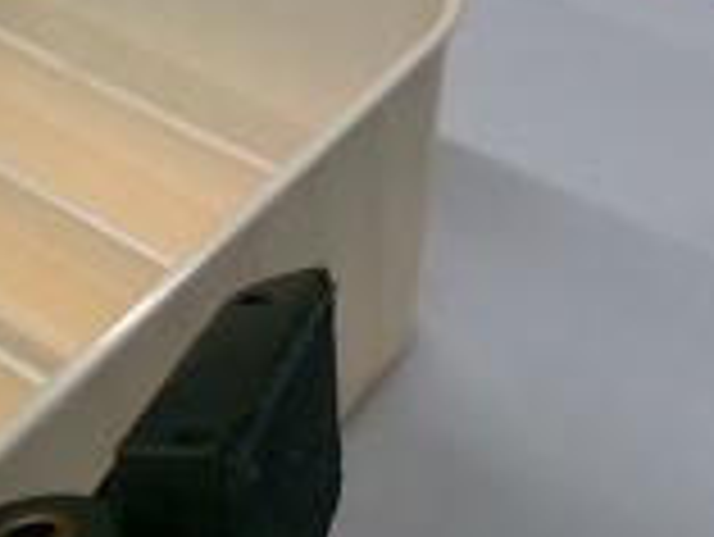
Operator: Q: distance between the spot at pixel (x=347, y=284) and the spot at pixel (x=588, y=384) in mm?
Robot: 79 millimeters
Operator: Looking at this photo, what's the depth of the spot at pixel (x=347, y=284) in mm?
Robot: 174 millimeters
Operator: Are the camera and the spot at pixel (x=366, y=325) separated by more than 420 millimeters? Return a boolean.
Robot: False
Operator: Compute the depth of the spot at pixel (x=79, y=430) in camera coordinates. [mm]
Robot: 123 millimeters
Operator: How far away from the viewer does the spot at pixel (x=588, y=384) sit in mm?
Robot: 225 millimeters
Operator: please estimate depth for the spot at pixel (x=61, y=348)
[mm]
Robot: 221 millimeters
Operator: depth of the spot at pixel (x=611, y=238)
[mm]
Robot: 252 millimeters
